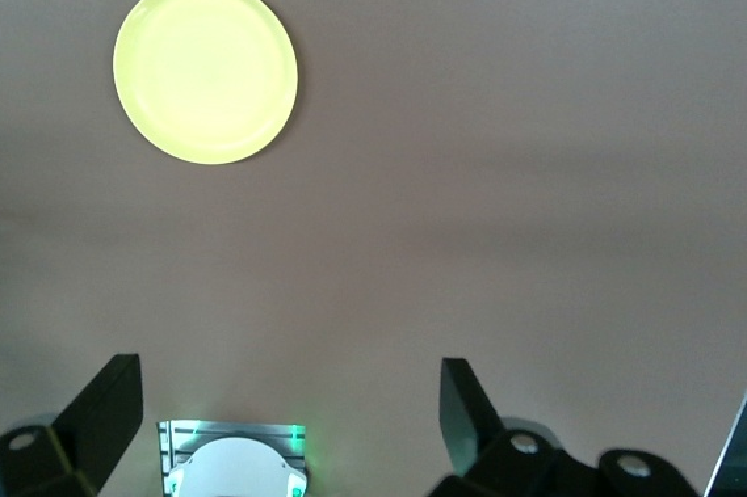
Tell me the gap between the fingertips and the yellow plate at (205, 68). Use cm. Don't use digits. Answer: forty-two centimetres
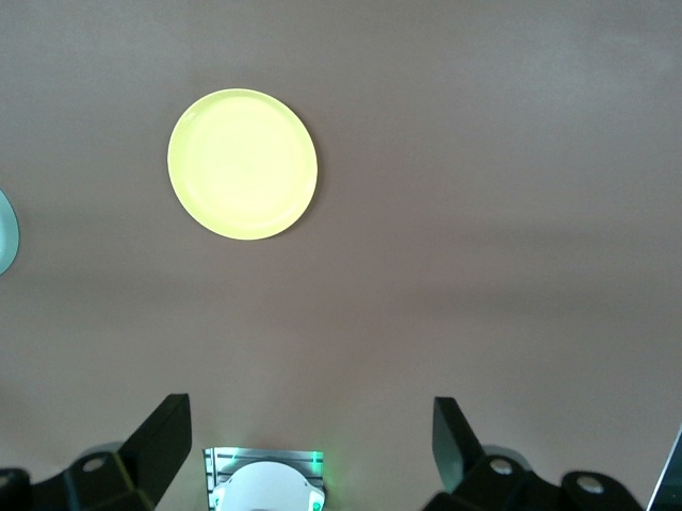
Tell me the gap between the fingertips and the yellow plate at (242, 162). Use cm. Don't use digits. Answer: forty-two centimetres
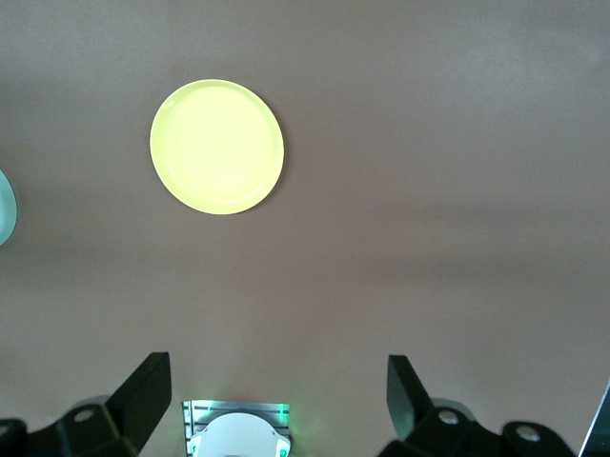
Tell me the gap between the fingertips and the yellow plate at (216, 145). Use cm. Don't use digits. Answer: forty-two centimetres
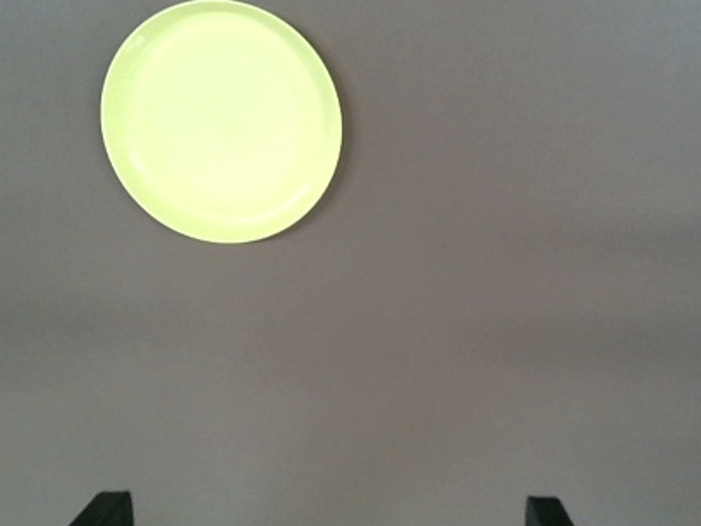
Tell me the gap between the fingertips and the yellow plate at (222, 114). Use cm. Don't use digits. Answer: forty-two centimetres
